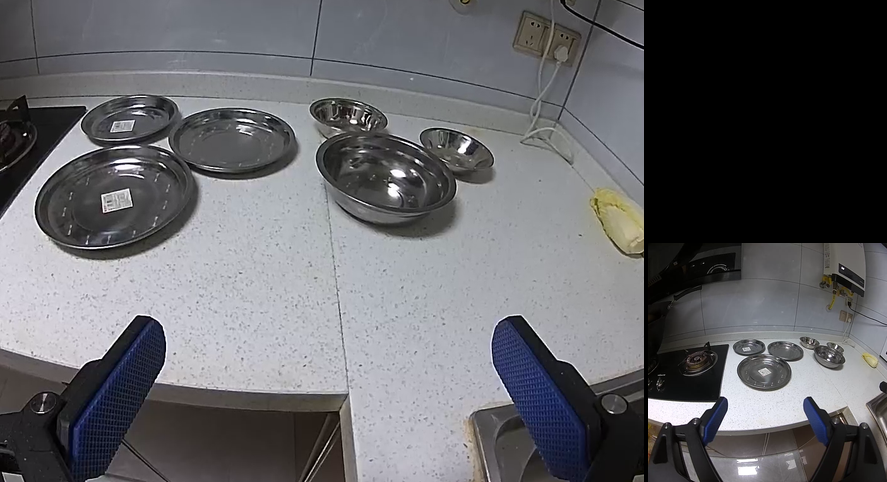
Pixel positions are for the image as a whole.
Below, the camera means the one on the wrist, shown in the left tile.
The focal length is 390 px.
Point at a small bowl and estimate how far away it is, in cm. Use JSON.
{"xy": [456, 151], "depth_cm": 64.1}
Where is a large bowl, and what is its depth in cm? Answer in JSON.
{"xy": [387, 179], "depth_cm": 54.2}
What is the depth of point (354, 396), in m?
0.299
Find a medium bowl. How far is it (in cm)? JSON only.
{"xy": [347, 117], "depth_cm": 66.7}
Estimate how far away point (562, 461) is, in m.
0.062
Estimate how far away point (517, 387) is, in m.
0.090
